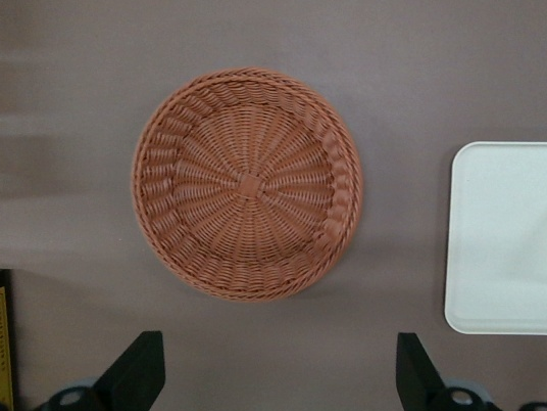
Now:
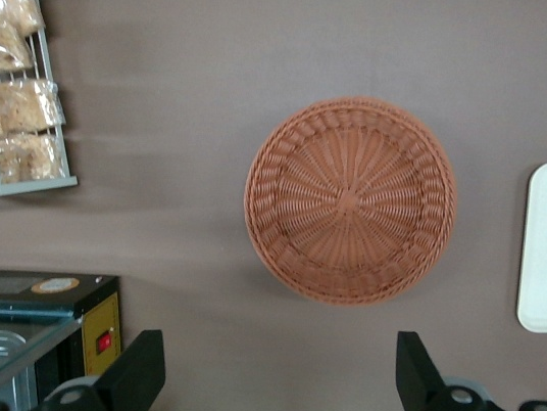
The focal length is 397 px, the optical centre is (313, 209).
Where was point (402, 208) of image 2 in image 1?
[310, 193]
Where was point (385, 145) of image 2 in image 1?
[289, 124]
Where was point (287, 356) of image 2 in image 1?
[193, 359]
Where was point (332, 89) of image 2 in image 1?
[232, 63]
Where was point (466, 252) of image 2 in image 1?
[386, 243]
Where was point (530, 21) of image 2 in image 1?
out of view
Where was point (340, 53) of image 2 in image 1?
[240, 24]
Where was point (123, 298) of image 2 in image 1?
[15, 293]
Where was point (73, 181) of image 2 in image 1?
out of view
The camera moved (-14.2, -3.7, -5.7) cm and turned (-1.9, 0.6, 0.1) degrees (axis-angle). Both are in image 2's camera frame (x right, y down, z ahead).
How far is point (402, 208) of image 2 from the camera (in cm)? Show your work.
Same point in image 1: (310, 193)
Lens distortion: small
Without the rotation = (310, 193) rotated by (1.9, -0.6, -0.1) degrees = (306, 180)
Disparity in x = 306 - 402 = -96 px
Pixels from centre = 306 - 313 = -7 px
Depth = (focal length · move right - pixels from centre · move ahead) / disparity = (397 · (-14.2) - (-7) · (-5.7)) / (-96) = (-5637.4 - 39.9) / (-96) = -5677.3 / (-96) = 59.1 cm
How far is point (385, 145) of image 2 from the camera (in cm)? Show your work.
Same point in image 1: (289, 124)
Lens distortion: small
Without the rotation = (289, 124) rotated by (1.9, -0.6, -0.1) degrees = (284, 110)
Disparity in x = 284 - 385 = -101 px
Pixels from centre = 284 - 313 = -29 px
Depth = (focal length · move right - pixels from centre · move ahead) / disparity = (397 · (-14.2) - (-29) · (-5.7)) / (-101) = (-5637.4 - 165.3) / (-101) = -5802.7 / (-101) = 57.5 cm
